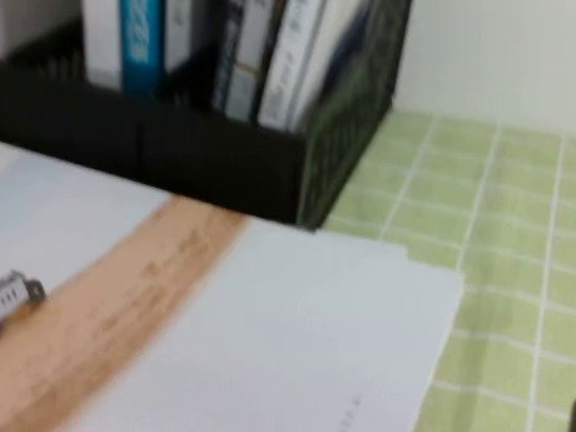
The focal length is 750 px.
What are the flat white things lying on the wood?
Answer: Sheets of paper
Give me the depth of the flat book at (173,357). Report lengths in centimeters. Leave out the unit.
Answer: 29.0
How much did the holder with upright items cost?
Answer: Can't tell from the photo
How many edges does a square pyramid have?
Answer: Eight
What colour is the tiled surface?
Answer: Light green
